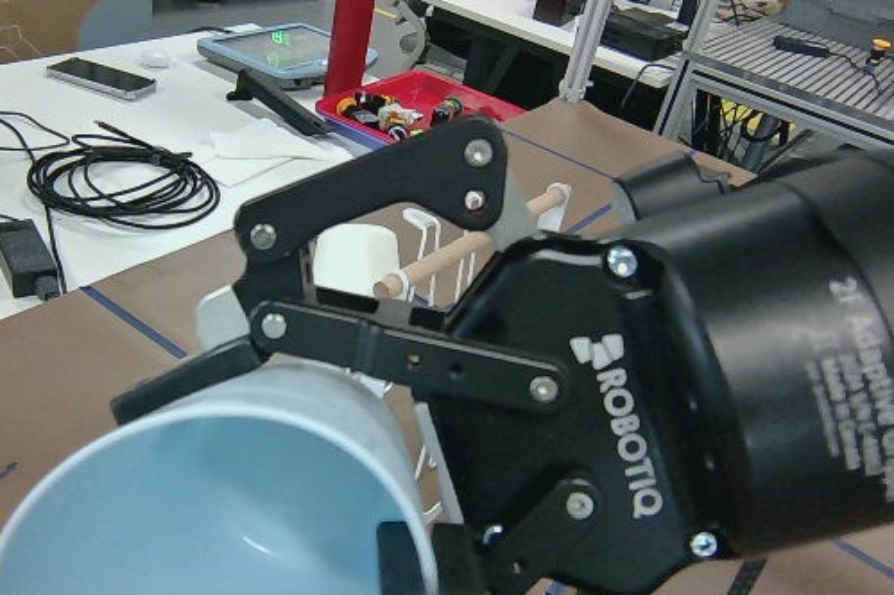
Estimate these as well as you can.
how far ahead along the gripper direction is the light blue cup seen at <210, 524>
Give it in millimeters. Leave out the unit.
44
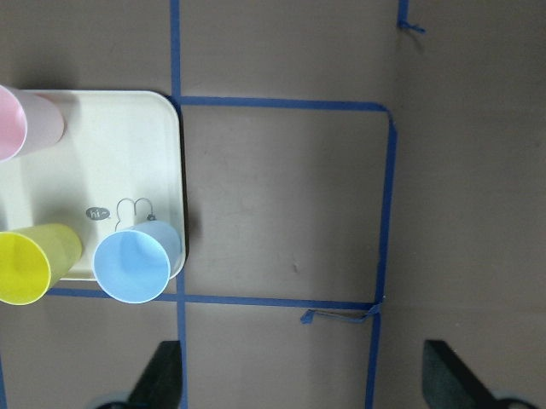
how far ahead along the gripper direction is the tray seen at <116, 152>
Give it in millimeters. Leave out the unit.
291
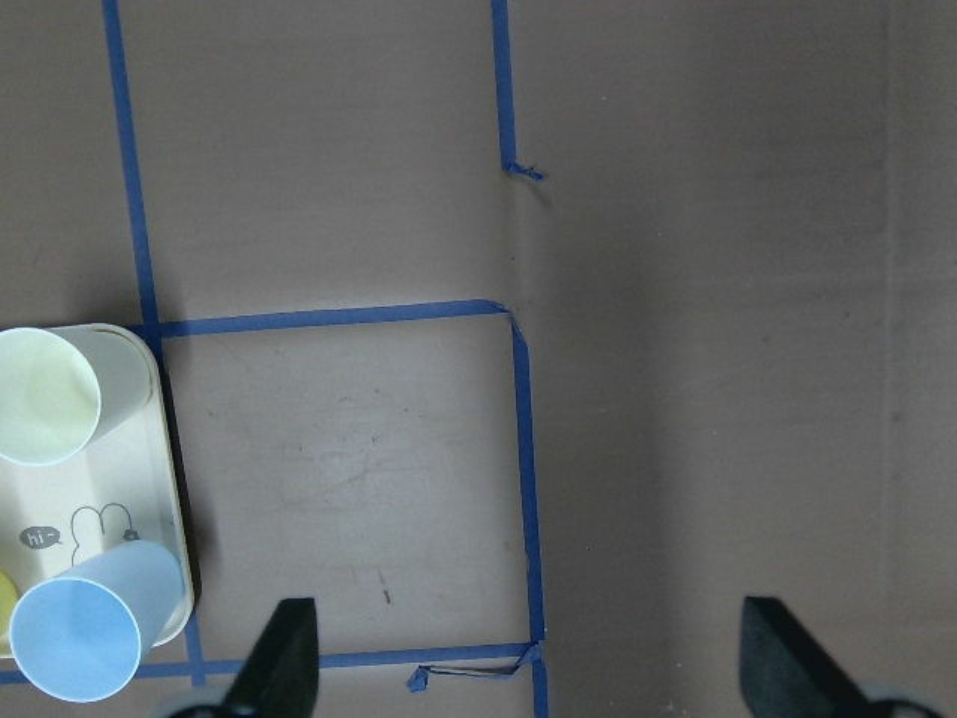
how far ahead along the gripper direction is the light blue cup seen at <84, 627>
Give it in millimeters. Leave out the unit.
268
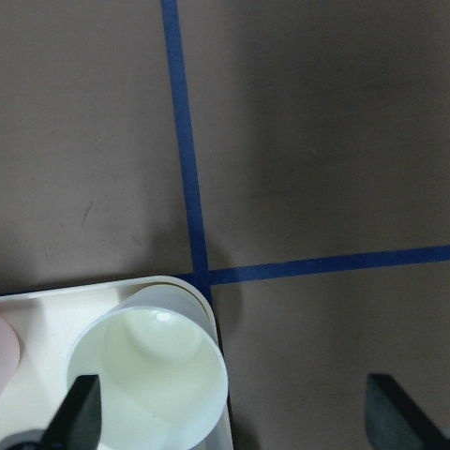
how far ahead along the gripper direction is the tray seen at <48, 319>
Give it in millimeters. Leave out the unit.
113
